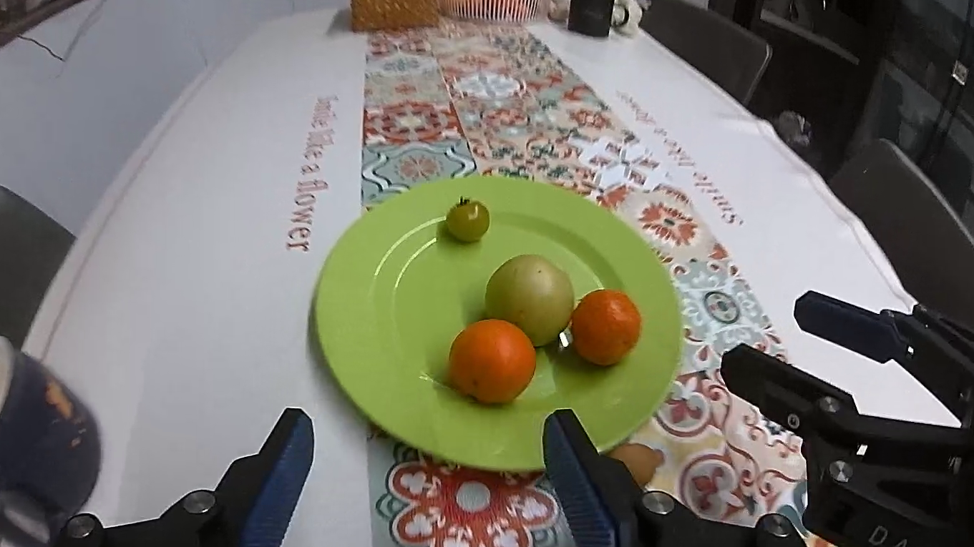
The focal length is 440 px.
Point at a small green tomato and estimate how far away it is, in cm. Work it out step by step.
Position in the image: (466, 221)
Endpoints: (453, 237), (483, 204)
Apparent size = √((483 - 453)² + (237 - 204)²) = 45 px
Physical size ≈ 3.0 cm
Distance from the camera = focal length × physical size / apparent size = 440 × 3.0 / 45 = 29.3 cm
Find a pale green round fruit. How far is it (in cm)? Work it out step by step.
Position in the image: (529, 299)
Endpoints: (491, 275), (569, 318)
Apparent size = √((569 - 491)² + (318 - 275)²) = 89 px
Physical size ≈ 4.7 cm
Distance from the camera = focal length × physical size / apparent size = 440 × 4.7 / 89 = 23.2 cm
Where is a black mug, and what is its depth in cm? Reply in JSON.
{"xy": [590, 12], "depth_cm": 64.2}
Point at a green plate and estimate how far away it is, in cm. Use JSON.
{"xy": [361, 312], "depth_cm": 24.8}
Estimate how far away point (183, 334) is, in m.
0.259
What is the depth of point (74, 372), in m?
0.237
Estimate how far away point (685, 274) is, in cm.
28.3
